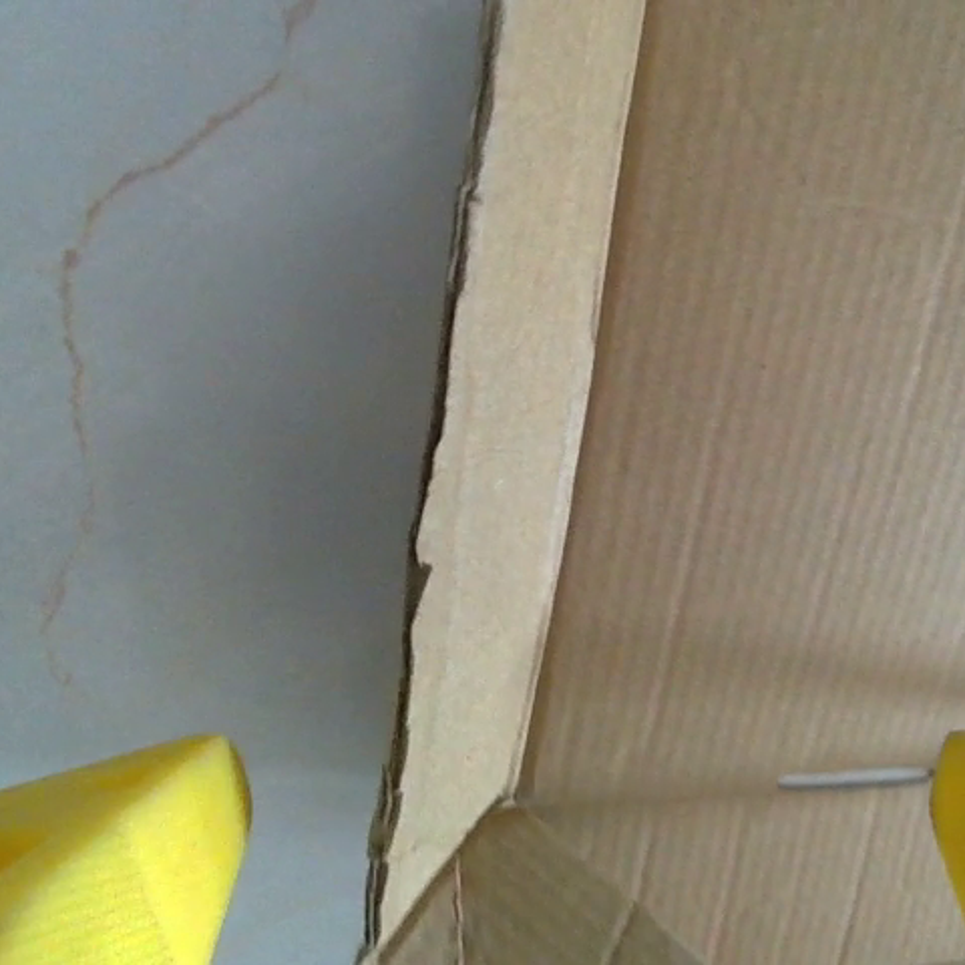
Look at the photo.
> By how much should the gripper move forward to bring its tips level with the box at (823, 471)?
Something like 65 mm.
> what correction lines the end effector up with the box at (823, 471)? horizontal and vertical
44 mm right and 10 mm up should do it.
